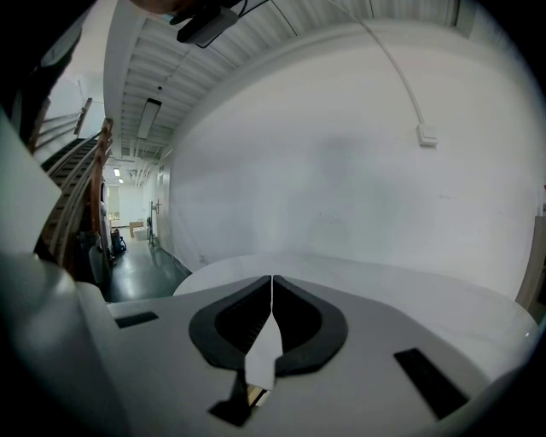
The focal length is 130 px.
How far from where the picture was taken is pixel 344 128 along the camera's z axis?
1.547ft

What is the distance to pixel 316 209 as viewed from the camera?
57.5 centimetres

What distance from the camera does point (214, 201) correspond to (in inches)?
40.64

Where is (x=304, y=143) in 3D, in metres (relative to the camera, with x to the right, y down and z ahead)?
(0.158, -0.361, 0.583)

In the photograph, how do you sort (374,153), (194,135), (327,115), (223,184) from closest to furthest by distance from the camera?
(374,153) < (327,115) < (223,184) < (194,135)

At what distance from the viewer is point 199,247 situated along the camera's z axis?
1.26 m

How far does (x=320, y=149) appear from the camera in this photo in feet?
1.78

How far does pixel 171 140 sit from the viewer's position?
200.6 centimetres

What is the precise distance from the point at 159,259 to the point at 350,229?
3446 mm

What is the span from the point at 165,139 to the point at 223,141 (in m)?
2.64

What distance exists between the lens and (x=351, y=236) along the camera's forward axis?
493mm

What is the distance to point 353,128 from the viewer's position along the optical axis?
1.473 feet

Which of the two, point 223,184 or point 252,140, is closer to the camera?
point 252,140

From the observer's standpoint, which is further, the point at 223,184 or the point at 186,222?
the point at 186,222

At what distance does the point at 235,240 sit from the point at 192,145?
1.35 meters

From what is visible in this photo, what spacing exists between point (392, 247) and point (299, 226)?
416 mm

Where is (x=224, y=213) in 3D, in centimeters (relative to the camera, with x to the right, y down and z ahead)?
(-37.3, -2.0, 95.8)

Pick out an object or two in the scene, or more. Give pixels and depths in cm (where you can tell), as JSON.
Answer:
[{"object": "small white box", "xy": [426, 136]}, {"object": "white wall", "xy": [342, 171], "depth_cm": 49.8}]
